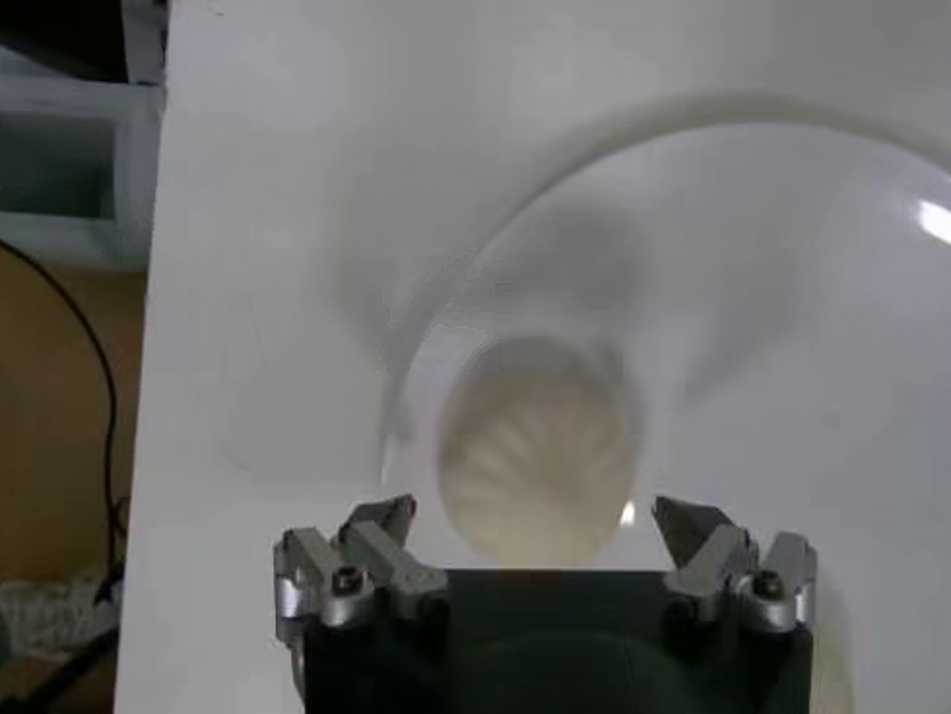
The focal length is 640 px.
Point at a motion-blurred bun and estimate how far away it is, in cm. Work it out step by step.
Position in the image: (532, 453)
Edge pixels: (439, 465), (631, 465)
Span in the image = 631 - 439 = 192 px
Real span ~ 8.5 cm
Depth = focal length * real span / span in the image = 640 * 8.5 / 192 = 28.3 cm
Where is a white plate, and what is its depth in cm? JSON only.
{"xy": [887, 371], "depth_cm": 28.1}
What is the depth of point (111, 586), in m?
0.964
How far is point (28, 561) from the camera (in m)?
0.969
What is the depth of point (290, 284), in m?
0.283
